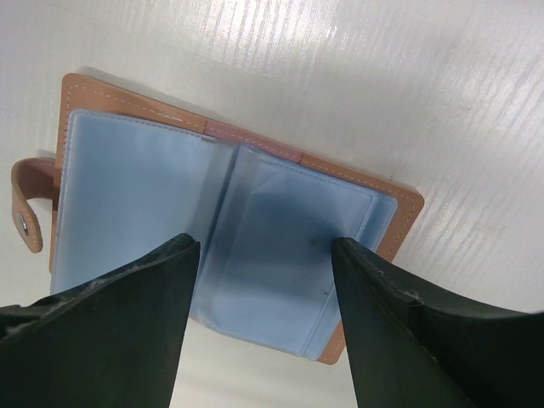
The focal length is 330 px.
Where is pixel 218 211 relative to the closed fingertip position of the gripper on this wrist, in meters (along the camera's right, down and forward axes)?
(-0.021, -0.014, 0.002)

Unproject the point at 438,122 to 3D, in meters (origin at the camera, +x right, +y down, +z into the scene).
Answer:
(0.070, -0.033, 0.138)

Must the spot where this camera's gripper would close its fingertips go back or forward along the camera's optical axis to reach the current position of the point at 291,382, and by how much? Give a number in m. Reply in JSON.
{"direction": "forward", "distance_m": 0.048}

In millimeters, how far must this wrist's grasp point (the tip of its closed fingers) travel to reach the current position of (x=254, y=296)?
32

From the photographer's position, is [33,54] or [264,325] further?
[264,325]

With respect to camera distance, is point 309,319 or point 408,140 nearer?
point 408,140

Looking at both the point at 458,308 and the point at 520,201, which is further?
the point at 520,201

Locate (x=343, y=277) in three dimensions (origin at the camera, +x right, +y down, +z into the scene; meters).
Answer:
(0.029, 0.030, 0.130)

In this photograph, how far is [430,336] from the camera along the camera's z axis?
0.200 ft

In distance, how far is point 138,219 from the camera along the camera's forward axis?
0.463 ft

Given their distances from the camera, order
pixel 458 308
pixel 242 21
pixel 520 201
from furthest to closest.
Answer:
pixel 520 201
pixel 242 21
pixel 458 308

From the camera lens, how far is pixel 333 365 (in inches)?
7.50

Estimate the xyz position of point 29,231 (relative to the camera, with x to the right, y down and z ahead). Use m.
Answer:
(-0.096, 0.012, 0.132)

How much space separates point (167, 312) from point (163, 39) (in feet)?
0.34

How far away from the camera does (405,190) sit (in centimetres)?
14.8

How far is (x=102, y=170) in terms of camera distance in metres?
0.13

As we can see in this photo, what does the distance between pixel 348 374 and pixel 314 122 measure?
146 mm

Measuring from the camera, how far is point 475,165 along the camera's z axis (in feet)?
0.47

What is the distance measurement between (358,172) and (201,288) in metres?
0.09

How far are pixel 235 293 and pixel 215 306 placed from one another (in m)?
0.01

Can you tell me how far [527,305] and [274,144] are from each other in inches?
6.05

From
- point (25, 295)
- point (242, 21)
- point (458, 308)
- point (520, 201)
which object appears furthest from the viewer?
point (25, 295)

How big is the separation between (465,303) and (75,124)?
13.0cm

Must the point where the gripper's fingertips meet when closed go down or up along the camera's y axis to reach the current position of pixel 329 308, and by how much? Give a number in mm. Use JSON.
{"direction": "down", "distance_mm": 34}

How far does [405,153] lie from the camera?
5.66 inches

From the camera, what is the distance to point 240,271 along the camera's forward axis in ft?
0.52

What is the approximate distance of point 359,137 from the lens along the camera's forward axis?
0.14m
